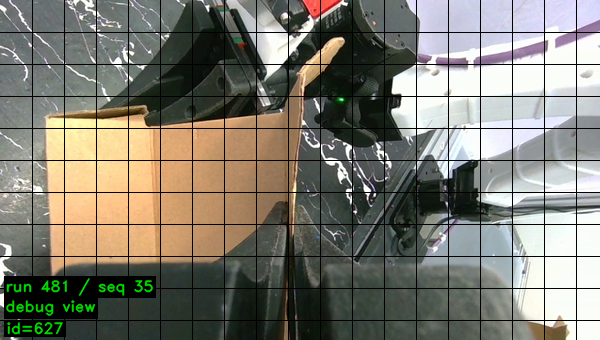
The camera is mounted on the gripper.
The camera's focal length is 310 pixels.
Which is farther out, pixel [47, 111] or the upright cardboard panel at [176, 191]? pixel [47, 111]
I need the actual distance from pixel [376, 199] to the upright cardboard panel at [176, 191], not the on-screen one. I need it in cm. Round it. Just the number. 37
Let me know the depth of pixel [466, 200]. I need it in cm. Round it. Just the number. 47
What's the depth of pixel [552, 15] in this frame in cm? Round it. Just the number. 52
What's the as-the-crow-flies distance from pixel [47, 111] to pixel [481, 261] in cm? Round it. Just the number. 84
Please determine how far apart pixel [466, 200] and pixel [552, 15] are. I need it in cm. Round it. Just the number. 36
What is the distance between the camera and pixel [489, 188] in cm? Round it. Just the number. 43
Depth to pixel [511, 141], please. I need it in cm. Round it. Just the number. 69
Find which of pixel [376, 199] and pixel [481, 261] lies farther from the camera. pixel [481, 261]
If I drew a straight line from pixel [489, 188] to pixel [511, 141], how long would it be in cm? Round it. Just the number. 36
